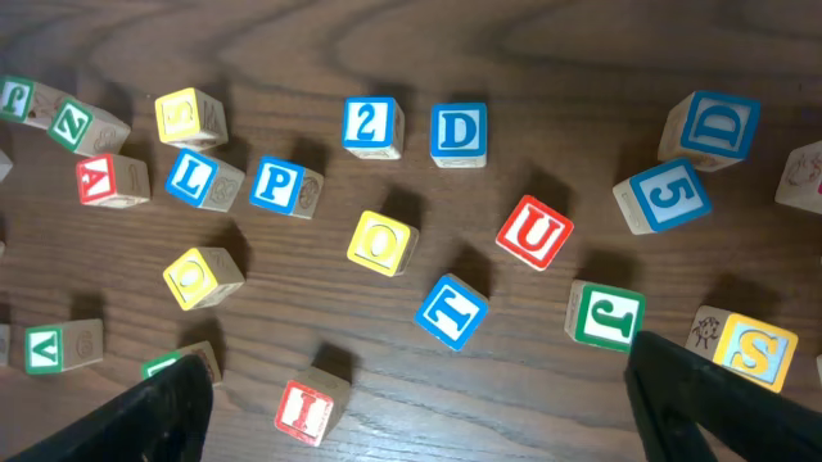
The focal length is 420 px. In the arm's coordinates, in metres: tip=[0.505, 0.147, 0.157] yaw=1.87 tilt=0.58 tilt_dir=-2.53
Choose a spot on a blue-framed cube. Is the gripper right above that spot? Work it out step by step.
Blue-framed cube: pixel (452, 313)
Going straight down, the gripper lands at: (456, 323)
Offset right in the image ~ -0.001 m
Offset up in the image ~ 0.006 m
Image right, in the arm's axes = (cos(yaw), sin(yaw)) = (cos(1.87), sin(1.87)) = (-0.295, 0.956)
Image up, in the arm's axes = (-sin(yaw), cos(yaw)) = (-0.956, -0.295)
Move = offset right * image right + offset up * image up = -0.001 * (-0.295, 0.956) + 0.006 * (-0.956, -0.295) = (-0.005, -0.003) m
Target = tip + move = (0.505, 0.147) + (-0.005, -0.003) = (0.500, 0.144) m
Distance to move = sqrt((-0.005)**2 + (-0.003)**2) = 0.006 m
Lined up (within 0.02 m)? 0.006 < 0.02, so yes
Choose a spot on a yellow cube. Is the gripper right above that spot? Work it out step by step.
Yellow cube: pixel (383, 243)
Going straight down, the gripper lands at: (456, 323)
Offset right in the image ~ -0.040 m
Offset up in the image ~ 0.043 m
Image right, in the arm's axes = (cos(yaw), sin(yaw)) = (cos(1.87), sin(1.87)) = (-0.295, 0.956)
Image up, in the arm's axes = (-sin(yaw), cos(yaw)) = (-0.956, -0.295)
Move = offset right * image right + offset up * image up = -0.040 * (-0.295, 0.956) + 0.043 * (-0.956, -0.295) = (-0.029, -0.051) m
Target = tip + move = (0.505, 0.147) + (-0.029, -0.051) = (0.476, 0.096) m
Distance to move = sqrt((-0.029)**2 + (-0.051)**2) = 0.059 m
Lined up (within 0.02 m)? 0.059 >= 0.02, so no
